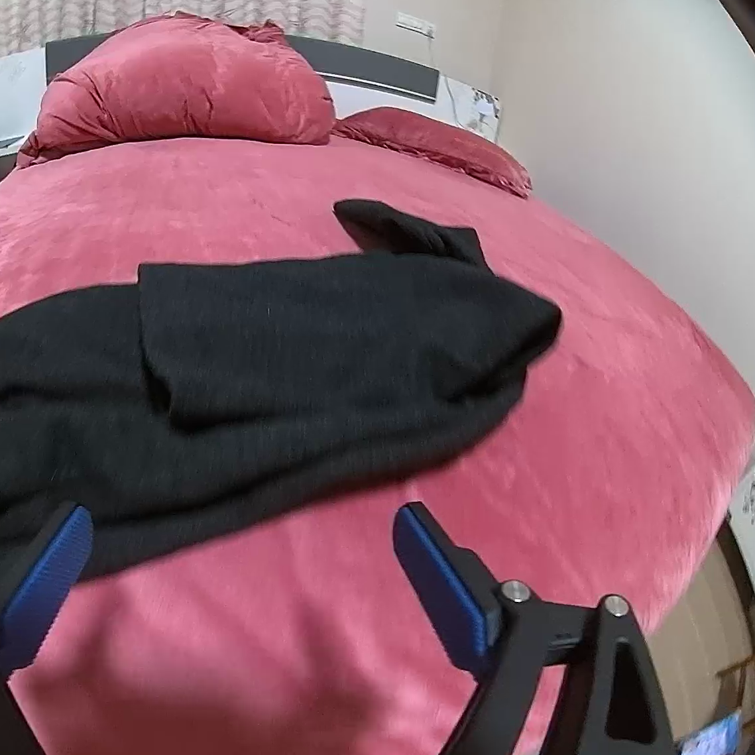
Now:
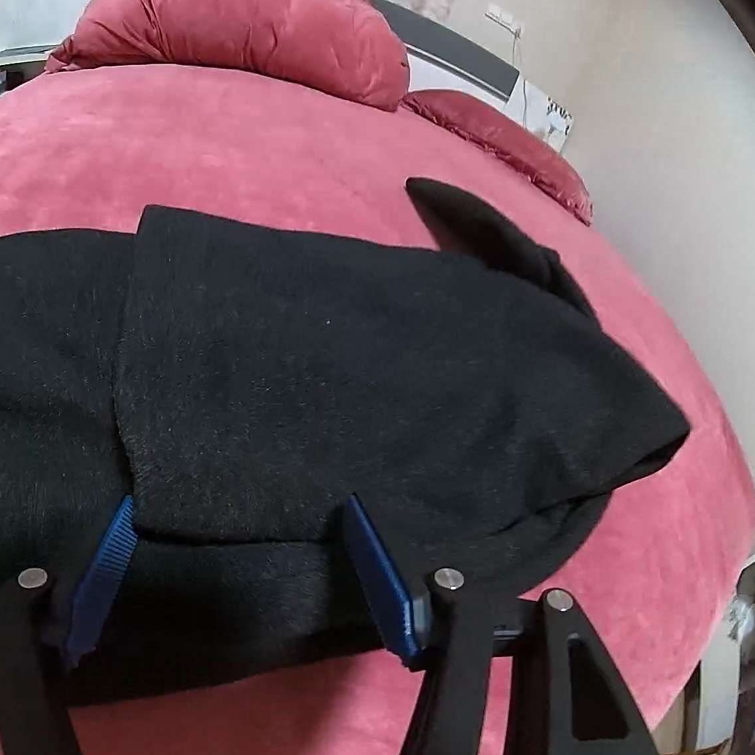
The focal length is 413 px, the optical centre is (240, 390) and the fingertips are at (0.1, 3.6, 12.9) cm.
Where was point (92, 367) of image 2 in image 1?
[126, 358]
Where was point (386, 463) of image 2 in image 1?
[324, 382]
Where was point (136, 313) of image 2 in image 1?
[149, 325]
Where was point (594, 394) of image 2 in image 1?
[478, 313]
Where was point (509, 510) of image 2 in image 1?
[422, 399]
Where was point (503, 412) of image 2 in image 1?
[408, 340]
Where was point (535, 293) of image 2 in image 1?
[434, 261]
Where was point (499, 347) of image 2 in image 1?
[403, 301]
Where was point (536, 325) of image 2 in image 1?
[433, 281]
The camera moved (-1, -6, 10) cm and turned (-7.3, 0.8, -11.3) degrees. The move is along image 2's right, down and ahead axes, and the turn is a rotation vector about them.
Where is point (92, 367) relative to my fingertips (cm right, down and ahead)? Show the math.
Same point in image 1: (126, 358)
Lens distortion: small
Without the rotation = (126, 358) rotated by (7.3, -0.8, 11.3) degrees = (131, 281)
Parallax in y = 281 - 367 = -86 px
Pixels from centre = 281 - 390 = -109 px
Depth = (focal length * move down - pixels from centre * move ahead) / parallax = (413 * (-6) - (-109) * 10) / (-86) = (-2478 - (-1090)) / (-86) = -1388 / (-86) = 16.1 cm
Right of the camera ~ -6.1 cm
Down from the camera ~ -0.9 cm
From the fingertips = (right, down, depth) - fingertips = (-6.1, -0.9, 16.1) - (0.1, 3.6, 12.9) = (-6.2, -4.5, 3.2) cm
Between the fingers? no
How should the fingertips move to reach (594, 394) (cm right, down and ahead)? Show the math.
Same point in image 1: (478, 313)
Lens distortion: too large to triangulate
Depth by eye ~ 16.6 cm
Right of the camera ~ 19.8 cm
Down from the camera ~ 0.2 cm
From the fingertips = (right, down, depth) - fingertips = (19.8, 0.2, 16.6) - (0.1, 3.6, 12.9) = (19.7, -3.4, 3.7) cm
Between the fingers? no
